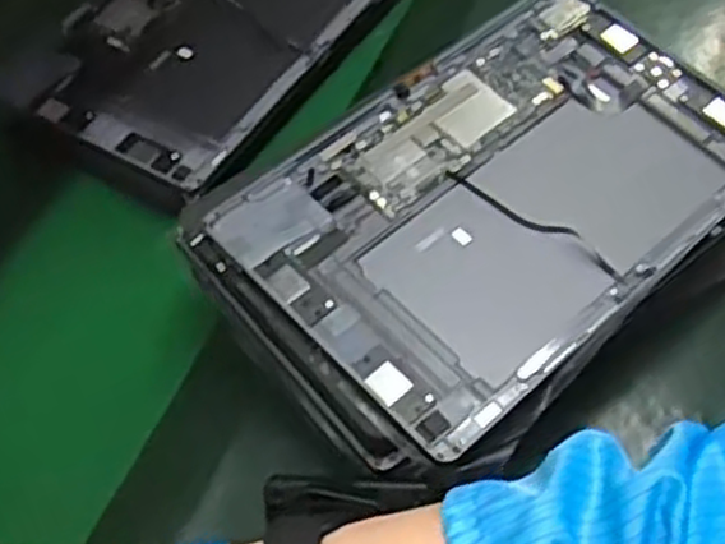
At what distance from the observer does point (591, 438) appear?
34.7 cm

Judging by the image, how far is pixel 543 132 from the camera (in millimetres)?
498

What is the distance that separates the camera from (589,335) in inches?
16.89

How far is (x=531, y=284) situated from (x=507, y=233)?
30 millimetres

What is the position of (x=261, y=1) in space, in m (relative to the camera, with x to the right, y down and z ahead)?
(-0.065, -0.175, 0.642)

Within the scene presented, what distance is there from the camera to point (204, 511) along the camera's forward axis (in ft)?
1.508

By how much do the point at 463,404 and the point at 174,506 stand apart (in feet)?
0.495

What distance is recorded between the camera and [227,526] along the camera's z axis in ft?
1.493

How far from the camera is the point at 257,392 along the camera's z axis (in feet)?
1.625

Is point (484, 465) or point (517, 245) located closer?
point (484, 465)

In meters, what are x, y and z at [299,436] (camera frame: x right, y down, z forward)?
(-0.031, 0.081, 0.480)

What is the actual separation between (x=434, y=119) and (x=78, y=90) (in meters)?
0.235

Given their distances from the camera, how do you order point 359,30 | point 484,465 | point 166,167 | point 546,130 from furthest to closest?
point 359,30 → point 166,167 → point 546,130 → point 484,465

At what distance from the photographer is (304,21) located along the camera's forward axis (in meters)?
0.623

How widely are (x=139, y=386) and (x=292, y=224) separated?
139 millimetres

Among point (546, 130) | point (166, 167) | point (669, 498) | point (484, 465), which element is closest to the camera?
point (669, 498)

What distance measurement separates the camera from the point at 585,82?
516mm

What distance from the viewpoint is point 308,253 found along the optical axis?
45.3 centimetres

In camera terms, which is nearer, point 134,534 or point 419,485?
point 419,485

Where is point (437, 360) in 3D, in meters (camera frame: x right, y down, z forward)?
(0.033, 0.039, 0.424)

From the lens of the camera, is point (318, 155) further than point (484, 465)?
Yes

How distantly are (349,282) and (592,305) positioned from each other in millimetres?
113

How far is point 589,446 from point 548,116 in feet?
0.701
